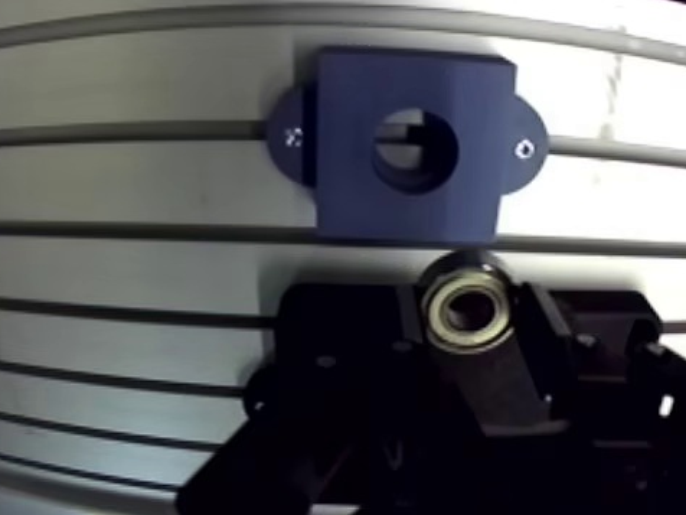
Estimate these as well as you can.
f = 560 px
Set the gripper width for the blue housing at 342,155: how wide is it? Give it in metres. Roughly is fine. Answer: 0.08 metres.
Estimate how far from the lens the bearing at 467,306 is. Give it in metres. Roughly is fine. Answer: 0.18 metres.
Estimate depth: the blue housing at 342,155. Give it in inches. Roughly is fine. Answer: 8 inches.
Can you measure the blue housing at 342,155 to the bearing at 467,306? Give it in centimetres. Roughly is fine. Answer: 8 centimetres.
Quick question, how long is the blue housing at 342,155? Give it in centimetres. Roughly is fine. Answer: 12 centimetres.
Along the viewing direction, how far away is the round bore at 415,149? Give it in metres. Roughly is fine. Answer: 0.24 metres.
